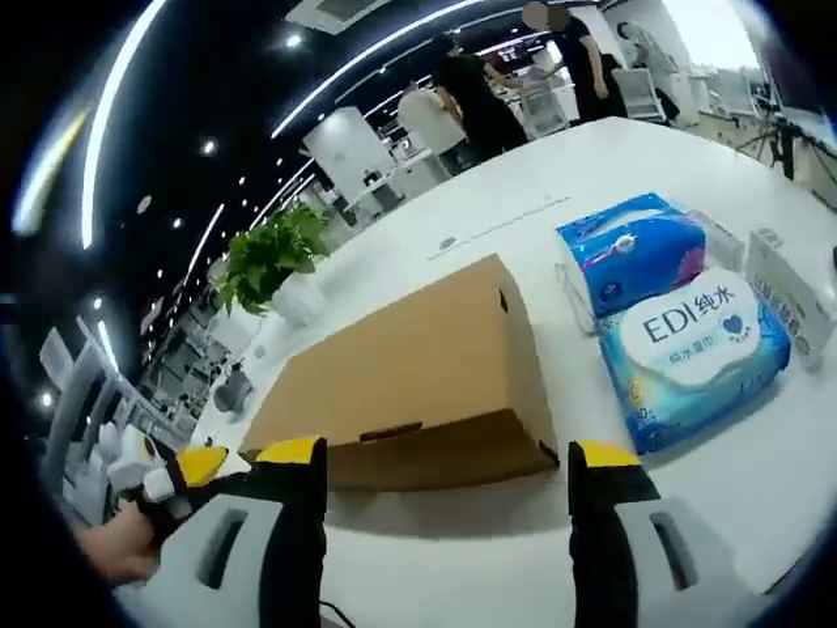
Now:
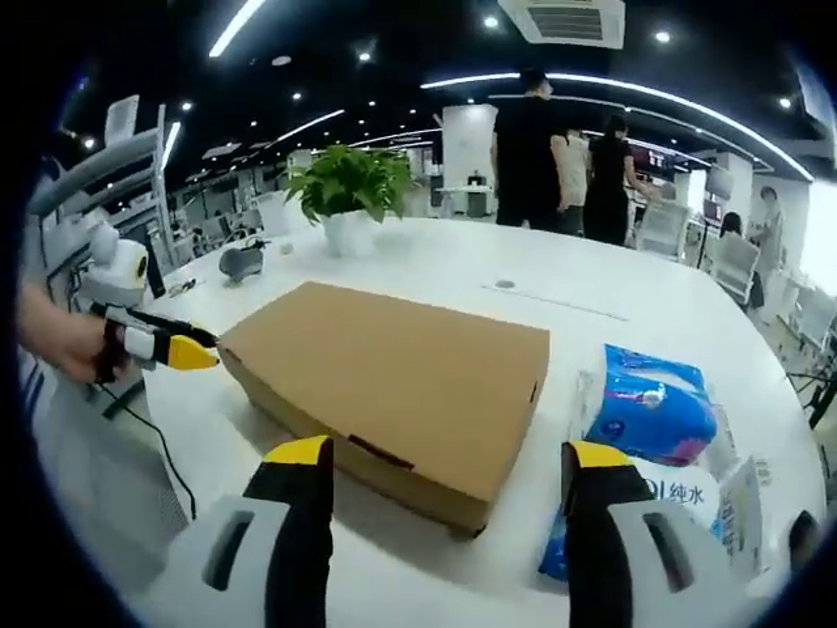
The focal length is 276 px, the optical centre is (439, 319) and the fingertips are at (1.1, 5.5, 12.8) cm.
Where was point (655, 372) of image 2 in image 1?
[614, 220]
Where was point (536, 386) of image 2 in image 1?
[504, 295]
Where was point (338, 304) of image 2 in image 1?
[321, 356]
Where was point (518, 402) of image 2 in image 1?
[493, 316]
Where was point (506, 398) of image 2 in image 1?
[482, 320]
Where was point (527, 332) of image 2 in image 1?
[478, 265]
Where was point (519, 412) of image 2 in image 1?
[500, 322]
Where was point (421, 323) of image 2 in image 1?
[394, 319]
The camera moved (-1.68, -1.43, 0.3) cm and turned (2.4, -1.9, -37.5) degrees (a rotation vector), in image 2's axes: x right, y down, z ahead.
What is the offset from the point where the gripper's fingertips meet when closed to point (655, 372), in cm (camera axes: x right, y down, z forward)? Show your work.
Same point in image 1: (614, 220)
Lens distortion: too large to triangulate
Estimated depth: about 20.0 cm
Right of the camera: about 20.6 cm
Down from the camera: about 5.0 cm
Offset = (right, down, depth) - fingertips = (20.6, 5.0, 20.0) - (1.1, 5.5, 12.8) = (19.5, -0.5, 7.2) cm
Is that point where the fingertips would close? no
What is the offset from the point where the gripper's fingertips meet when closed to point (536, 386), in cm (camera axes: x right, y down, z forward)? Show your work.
Same point in image 1: (504, 295)
Lens distortion: too large to triangulate
Estimated depth: about 17.4 cm
Right of the camera: about 6.5 cm
Down from the camera: about 4.5 cm
Offset = (right, down, depth) - fingertips = (6.5, 4.5, 17.4) - (1.1, 5.5, 12.8) = (5.4, -1.0, 4.6) cm
Is that point where the fingertips would close? no
